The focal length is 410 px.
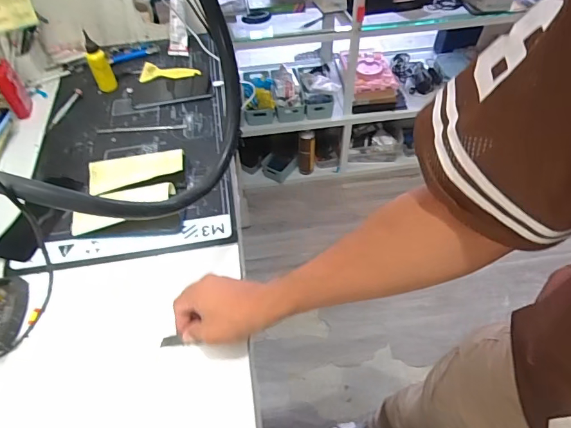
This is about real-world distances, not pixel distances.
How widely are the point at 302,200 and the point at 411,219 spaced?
1267mm

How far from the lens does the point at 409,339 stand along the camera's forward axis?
131.9 cm

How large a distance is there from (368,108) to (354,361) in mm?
861

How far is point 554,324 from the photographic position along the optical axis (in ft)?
1.15

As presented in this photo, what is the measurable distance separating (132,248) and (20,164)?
28.8 cm

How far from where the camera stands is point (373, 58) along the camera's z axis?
159.2 centimetres

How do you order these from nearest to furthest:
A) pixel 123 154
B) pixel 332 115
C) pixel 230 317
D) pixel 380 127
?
pixel 230 317, pixel 123 154, pixel 332 115, pixel 380 127

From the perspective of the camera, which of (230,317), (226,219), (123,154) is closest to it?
(230,317)

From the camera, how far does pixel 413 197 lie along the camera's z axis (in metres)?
0.37

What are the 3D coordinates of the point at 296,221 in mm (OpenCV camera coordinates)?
(42, 28, 1562)

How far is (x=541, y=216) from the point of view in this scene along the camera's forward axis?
28.3 cm

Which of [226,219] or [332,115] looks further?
[332,115]

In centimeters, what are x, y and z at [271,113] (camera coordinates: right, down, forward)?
(-4.8, -34.6, 142.4)

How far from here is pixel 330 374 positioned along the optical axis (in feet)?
4.08

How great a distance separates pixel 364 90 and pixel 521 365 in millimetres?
1211

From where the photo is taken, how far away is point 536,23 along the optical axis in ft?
0.77

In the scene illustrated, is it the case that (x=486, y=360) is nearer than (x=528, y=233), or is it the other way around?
(x=528, y=233)

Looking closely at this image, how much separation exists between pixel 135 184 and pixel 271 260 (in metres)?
0.88

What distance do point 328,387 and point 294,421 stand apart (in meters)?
0.14

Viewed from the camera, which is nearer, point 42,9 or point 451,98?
point 451,98

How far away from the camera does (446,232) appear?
353 mm

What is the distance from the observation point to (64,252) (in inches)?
23.54

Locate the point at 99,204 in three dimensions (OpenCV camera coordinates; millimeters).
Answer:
(-161, -8, 358)
